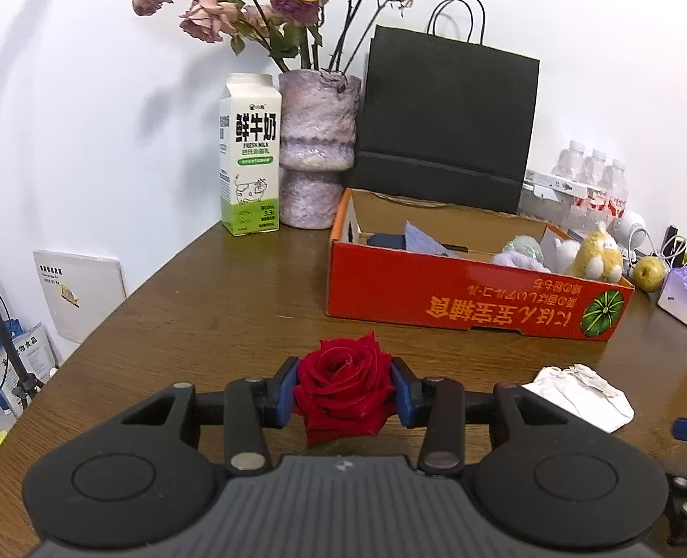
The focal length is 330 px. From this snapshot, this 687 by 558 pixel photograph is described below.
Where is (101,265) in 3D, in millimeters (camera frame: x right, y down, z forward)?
(-622, -36, 683)

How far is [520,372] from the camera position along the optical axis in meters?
0.239

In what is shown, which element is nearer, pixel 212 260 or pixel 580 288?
pixel 580 288

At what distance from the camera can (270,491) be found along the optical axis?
0.049 meters

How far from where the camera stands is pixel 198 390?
19.8cm

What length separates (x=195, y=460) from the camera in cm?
5.5

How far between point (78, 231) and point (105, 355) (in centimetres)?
69.9

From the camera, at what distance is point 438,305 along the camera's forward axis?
0.905 feet

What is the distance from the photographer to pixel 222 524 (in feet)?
0.129

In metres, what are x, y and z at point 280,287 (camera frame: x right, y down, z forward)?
(-0.064, 0.009, 0.333)

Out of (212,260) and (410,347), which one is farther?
(212,260)

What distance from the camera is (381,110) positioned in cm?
42.2

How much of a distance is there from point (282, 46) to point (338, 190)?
239 mm

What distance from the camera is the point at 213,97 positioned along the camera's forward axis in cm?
51.6

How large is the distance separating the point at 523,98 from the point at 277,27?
369 millimetres

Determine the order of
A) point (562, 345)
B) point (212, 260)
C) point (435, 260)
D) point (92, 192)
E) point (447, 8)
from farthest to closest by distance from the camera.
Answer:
point (92, 192)
point (447, 8)
point (212, 260)
point (562, 345)
point (435, 260)

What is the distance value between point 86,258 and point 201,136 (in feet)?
1.580

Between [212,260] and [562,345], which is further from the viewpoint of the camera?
[212,260]

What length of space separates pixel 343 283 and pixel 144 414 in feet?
0.683

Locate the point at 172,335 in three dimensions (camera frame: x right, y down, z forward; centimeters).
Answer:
(-14.2, 4.6, 24.5)

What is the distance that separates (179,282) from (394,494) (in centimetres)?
33.2

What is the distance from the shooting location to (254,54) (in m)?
0.478

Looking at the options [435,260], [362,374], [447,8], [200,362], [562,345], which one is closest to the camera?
[362,374]
